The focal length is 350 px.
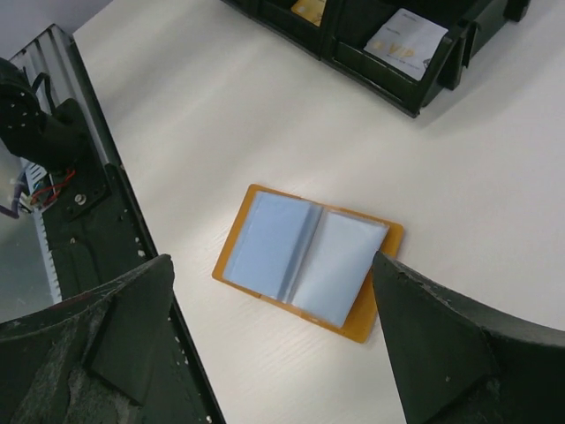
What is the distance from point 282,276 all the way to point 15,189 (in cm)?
42.6

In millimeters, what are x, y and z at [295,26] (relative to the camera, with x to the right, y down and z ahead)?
(14, -200, 366)

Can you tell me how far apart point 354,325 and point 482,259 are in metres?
0.12

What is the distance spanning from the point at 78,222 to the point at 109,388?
0.40m

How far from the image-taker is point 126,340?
101 mm

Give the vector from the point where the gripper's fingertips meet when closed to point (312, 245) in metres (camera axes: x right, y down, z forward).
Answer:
(0.031, 0.007, 0.165)

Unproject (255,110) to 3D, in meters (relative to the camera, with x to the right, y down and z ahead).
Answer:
(-0.031, -0.119, 0.396)

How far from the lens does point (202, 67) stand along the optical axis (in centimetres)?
44.9

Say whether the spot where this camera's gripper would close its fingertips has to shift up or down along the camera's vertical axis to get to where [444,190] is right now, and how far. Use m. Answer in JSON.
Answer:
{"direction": "up", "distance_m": 0.042}

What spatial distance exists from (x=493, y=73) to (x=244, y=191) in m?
0.26

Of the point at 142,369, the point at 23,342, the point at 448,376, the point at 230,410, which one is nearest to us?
the point at 23,342

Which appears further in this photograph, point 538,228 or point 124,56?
point 124,56

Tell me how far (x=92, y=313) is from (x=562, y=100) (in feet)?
1.22

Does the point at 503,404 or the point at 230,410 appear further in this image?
the point at 230,410

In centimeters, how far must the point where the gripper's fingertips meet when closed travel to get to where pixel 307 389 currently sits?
18.5

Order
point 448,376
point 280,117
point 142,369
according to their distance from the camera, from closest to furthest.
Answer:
point 448,376, point 142,369, point 280,117

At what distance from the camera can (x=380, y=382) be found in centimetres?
26.8

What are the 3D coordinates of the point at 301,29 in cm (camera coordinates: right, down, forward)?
(2.0, -19.5, 36.1)

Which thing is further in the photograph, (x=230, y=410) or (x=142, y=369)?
(x=230, y=410)

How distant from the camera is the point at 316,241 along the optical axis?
31.3 cm

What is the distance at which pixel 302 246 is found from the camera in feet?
1.04

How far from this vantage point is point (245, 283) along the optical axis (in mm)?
323

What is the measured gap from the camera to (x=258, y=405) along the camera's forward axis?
0.29 m

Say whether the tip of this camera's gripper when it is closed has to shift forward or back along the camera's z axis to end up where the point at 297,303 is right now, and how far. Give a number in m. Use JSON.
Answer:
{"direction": "forward", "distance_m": 0.152}

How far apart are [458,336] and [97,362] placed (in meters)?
0.09

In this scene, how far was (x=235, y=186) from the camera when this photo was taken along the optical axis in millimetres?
372

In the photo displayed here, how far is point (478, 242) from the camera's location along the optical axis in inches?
10.89
